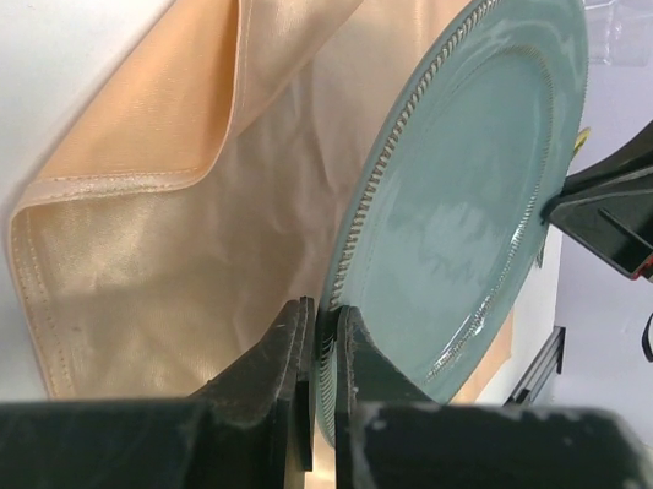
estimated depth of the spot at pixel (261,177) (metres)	0.220
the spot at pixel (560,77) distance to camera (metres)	0.224
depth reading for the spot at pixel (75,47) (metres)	0.151
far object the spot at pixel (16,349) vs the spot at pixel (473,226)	spot at pixel (473,226)
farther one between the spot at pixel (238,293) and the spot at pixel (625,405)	spot at pixel (625,405)
